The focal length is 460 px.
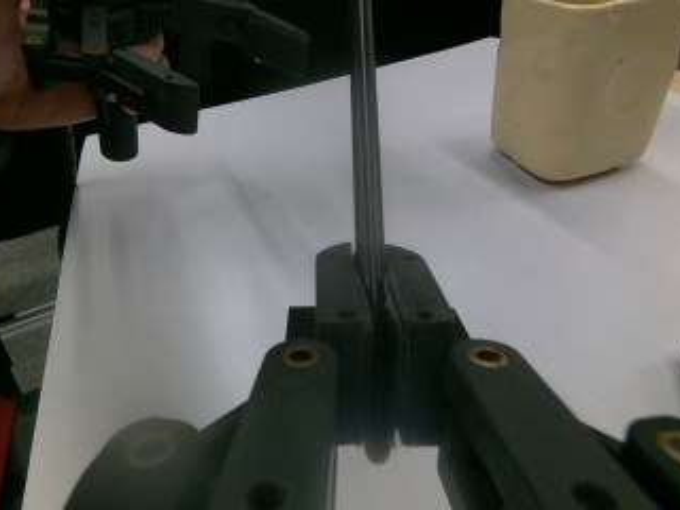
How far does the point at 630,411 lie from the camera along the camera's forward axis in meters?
0.182

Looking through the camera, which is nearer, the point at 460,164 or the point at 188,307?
the point at 188,307

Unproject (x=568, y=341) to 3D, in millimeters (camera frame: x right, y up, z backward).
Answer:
(103, -39, -211)

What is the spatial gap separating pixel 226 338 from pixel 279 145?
22.4cm

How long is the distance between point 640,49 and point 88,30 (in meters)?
0.282

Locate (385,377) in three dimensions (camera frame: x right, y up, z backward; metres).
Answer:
(0.008, -0.022, -0.083)

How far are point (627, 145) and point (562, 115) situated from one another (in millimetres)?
56

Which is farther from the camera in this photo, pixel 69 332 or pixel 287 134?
pixel 287 134

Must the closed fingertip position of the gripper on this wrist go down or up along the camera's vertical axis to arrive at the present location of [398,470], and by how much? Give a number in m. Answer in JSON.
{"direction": "down", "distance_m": 0.075}

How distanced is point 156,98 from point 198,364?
124 mm

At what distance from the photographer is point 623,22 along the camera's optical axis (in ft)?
0.800

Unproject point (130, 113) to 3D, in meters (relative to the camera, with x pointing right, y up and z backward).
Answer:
(-0.137, 0.092, -0.295)

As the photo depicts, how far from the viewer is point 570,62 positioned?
0.841 ft

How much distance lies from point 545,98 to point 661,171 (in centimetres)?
10.1

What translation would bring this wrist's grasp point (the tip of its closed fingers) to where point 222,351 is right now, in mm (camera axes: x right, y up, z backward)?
(-64, -42, -116)

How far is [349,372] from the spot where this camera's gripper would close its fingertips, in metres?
0.039

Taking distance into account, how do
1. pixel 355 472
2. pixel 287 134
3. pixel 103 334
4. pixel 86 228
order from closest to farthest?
pixel 355 472 < pixel 103 334 < pixel 86 228 < pixel 287 134

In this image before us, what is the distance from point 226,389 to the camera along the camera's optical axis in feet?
0.690

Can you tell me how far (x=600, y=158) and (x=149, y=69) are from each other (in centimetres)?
26.8

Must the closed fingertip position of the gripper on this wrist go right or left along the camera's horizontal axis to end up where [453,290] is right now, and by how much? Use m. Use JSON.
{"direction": "right", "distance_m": 0.054}

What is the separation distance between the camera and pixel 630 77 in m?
0.264

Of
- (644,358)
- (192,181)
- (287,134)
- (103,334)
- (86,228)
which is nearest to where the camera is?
(644,358)

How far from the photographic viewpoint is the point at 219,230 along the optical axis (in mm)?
314

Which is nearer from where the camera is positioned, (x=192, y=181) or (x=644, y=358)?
(x=644, y=358)

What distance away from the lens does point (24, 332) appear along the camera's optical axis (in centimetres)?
124.1

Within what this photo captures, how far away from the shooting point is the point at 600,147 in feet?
0.955

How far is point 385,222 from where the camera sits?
0.299 metres
